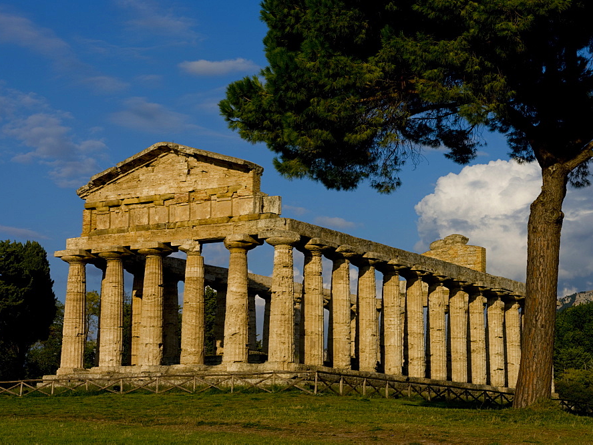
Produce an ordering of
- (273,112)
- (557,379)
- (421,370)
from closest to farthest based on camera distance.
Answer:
(273,112)
(421,370)
(557,379)

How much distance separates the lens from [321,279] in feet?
126

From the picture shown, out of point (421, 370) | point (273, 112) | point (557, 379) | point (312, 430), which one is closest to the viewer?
point (312, 430)

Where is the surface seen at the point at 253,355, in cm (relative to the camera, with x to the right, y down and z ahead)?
(-207, 637, 4473)

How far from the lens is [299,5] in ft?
97.4

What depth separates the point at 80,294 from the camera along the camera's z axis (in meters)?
41.3

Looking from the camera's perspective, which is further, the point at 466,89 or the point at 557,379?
the point at 557,379

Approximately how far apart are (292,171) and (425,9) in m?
7.39

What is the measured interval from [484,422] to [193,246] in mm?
17077

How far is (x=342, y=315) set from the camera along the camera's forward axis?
39.3 m

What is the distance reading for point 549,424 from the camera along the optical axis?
2371cm

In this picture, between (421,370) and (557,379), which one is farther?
(557,379)

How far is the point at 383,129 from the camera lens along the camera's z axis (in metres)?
28.7

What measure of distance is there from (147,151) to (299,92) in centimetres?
1344

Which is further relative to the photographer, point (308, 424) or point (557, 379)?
point (557, 379)

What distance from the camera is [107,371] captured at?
38927 millimetres

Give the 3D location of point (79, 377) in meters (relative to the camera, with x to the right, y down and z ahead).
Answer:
(-9.11, 6.50, 39.04)

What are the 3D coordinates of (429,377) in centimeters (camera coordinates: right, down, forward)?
(702, 822, 4944)

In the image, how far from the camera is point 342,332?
39.2 m

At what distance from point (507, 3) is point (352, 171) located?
860cm

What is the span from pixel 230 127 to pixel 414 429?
40.5 ft

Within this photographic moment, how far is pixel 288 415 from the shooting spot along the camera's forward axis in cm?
2612

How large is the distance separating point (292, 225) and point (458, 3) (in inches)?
548
